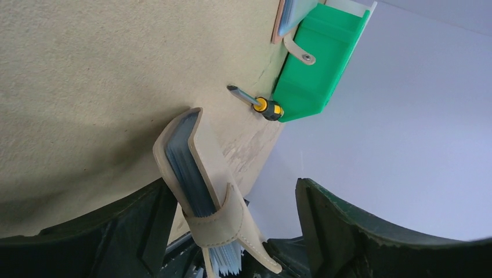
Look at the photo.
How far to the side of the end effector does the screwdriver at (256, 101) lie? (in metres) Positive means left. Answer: -0.016
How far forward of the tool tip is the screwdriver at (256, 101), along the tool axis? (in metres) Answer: 0.160
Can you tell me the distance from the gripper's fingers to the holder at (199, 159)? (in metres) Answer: 0.032
